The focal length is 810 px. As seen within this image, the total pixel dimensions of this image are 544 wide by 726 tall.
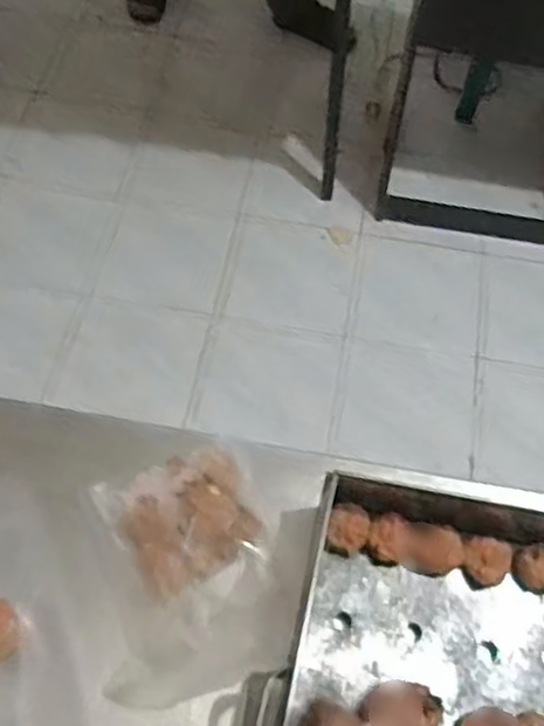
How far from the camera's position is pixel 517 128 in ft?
7.13

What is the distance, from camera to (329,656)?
672 millimetres

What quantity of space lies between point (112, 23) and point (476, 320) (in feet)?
4.89

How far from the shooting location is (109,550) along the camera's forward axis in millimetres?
722

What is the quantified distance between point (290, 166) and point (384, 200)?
1.007ft

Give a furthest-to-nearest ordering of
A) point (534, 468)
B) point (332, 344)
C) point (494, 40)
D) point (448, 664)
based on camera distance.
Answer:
point (494, 40)
point (332, 344)
point (534, 468)
point (448, 664)

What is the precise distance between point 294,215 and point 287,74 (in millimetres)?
626

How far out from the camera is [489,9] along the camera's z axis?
2048 millimetres

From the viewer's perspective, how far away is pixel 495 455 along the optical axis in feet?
5.46

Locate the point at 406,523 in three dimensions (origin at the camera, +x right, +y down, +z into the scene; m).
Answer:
(0.120, 0.143, 0.716)

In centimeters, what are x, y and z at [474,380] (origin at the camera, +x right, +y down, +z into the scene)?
(44.7, 3.9, 175.7)

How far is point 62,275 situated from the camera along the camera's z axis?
6.220 ft

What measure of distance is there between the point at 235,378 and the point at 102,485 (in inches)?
38.53

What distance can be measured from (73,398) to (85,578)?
3.269 ft

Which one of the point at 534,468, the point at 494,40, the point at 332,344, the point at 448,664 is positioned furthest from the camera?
the point at 494,40

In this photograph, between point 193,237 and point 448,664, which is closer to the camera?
point 448,664

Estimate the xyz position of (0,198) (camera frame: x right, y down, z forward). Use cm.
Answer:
(-67.0, -41.0, 204.2)

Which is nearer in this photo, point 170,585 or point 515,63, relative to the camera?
point 170,585

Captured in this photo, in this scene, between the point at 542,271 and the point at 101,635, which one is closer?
the point at 101,635

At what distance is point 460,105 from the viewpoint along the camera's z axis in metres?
2.22

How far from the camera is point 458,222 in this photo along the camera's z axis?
1.99m

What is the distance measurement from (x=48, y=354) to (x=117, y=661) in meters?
1.15

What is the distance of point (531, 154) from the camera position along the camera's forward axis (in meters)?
2.17
